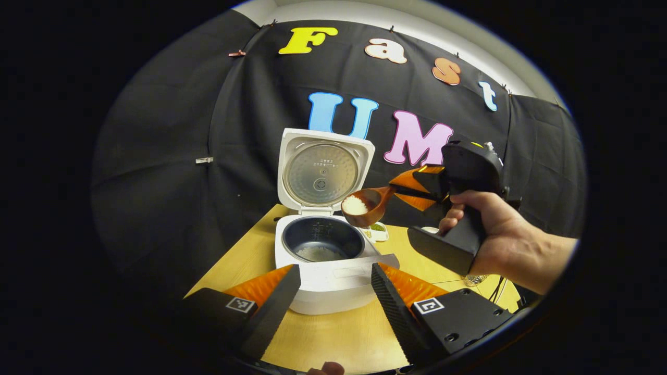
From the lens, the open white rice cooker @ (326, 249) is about 50.6 centimetres away.
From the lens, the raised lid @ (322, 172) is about 44.0 centimetres away.
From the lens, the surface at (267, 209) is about 87.2 centimetres away.
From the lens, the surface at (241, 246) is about 46.7 centimetres away.
